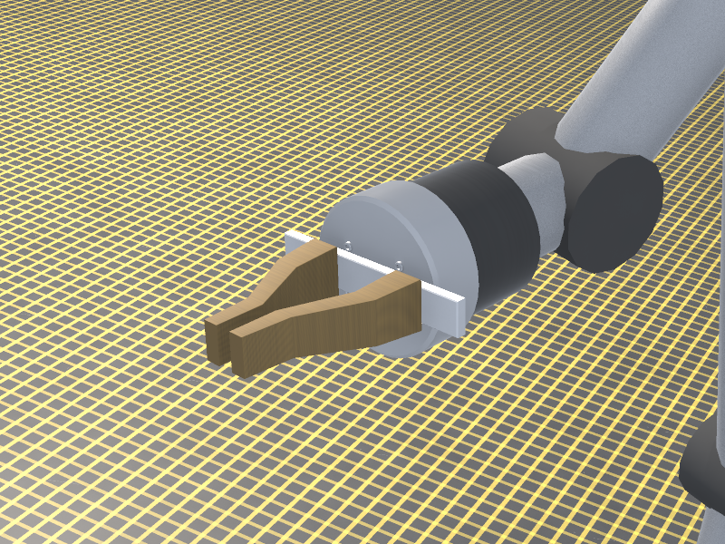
distance camera the spot at column 163, row 318
Use millimetres. Answer in JSON.
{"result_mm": 1301}

Checking: how far is the spot at column 456, row 247 from my camera right now in millimetres? Answer in JSON.
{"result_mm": 669}

Based on this photo, what's the distance between the spot at column 489, row 284 and the spot at column 557, row 243 in millimetres? Answer in JSON.
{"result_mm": 73}

Guess how far the spot at column 669, row 155 is from the lens. Use millimetres. Answer in JSON.
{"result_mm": 1836}

The spot at column 680, row 498 or the spot at column 557, row 243, farther from camera? Answer in JSON.
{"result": "spot at column 680, row 498"}

distance from camera to the spot at column 502, row 136 in millimetres? Answer in JSON.
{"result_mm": 786}

